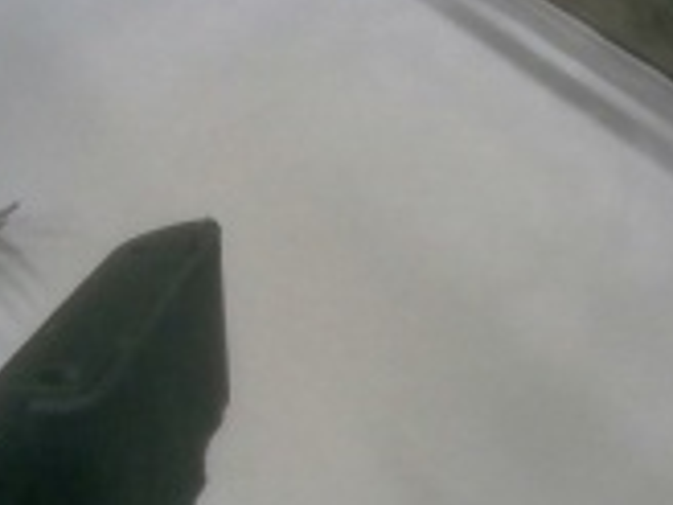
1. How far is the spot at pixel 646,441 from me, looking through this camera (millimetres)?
184
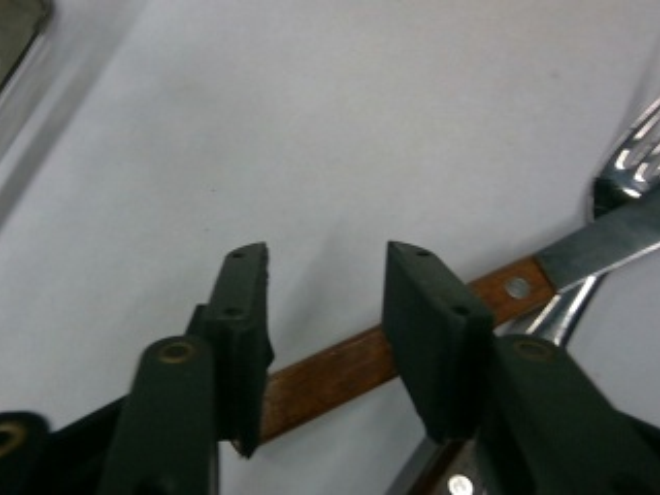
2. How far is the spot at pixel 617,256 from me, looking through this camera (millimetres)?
131
